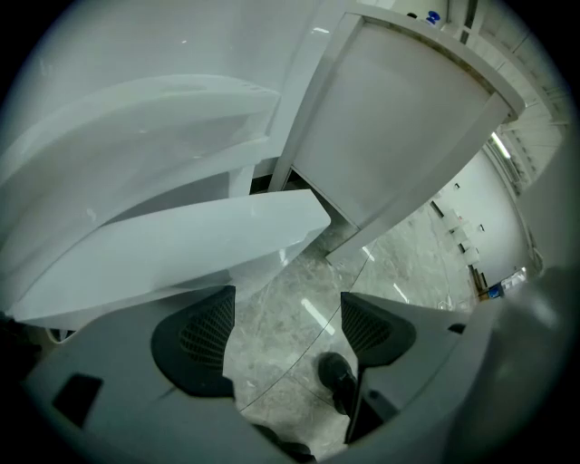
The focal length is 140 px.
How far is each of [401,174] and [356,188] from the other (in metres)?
0.137

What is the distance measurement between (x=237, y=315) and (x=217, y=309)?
378 millimetres

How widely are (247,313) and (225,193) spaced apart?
1.195ft

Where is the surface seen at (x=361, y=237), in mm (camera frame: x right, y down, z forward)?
(240, 31, 437)

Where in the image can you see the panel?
(182, 246)

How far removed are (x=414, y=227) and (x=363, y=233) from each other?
4.797ft

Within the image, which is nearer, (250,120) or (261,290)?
(250,120)

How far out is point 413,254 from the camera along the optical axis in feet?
3.090

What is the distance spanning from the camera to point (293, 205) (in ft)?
0.325

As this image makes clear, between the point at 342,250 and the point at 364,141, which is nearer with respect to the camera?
the point at 364,141

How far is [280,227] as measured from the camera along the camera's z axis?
8.6 cm

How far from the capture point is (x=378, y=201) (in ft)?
1.197

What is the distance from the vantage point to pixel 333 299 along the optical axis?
1.619 feet

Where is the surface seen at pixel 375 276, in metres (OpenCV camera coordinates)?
(0.449, 0.254, 0.637)

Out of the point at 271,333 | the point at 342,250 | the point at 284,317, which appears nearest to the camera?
the point at 271,333

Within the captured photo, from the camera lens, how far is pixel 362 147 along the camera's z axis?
1.069ft

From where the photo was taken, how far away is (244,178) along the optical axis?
177 millimetres

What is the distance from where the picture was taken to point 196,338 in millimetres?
46
